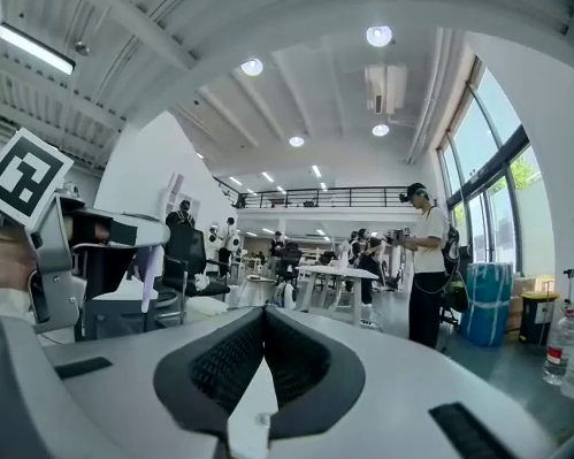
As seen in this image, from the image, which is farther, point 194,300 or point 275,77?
point 275,77

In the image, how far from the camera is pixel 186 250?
1.511m

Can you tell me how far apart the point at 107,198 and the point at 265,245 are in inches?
235.71

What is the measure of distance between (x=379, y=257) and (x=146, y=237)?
3332 millimetres

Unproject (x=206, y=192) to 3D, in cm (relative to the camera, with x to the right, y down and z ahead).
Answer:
(-203.0, -93.7, 405.1)

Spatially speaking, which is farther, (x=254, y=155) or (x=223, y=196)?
(x=254, y=155)

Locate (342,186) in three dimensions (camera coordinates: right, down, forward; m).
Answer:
(1.869, -1.418, 5.679)

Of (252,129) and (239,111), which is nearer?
(239,111)

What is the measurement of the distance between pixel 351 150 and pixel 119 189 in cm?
638.7

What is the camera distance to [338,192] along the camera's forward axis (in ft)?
18.976

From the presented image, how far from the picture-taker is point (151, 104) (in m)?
1.360

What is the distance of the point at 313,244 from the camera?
23.542 feet

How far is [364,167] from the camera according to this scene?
5454 millimetres

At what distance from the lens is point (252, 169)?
6.785 metres

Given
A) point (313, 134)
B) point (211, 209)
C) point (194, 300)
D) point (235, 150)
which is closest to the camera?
point (194, 300)

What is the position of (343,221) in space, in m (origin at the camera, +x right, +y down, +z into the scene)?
(1.765, -0.246, 5.360)

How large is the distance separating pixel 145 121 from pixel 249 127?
4913 mm

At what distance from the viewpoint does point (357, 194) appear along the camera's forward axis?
5.581m

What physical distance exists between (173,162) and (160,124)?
81.1 cm

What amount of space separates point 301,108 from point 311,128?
0.952 m

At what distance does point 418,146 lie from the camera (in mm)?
4342

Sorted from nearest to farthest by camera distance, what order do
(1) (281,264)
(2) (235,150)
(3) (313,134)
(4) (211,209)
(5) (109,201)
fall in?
(5) (109,201) → (1) (281,264) → (4) (211,209) → (3) (313,134) → (2) (235,150)

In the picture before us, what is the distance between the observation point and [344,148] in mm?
5664
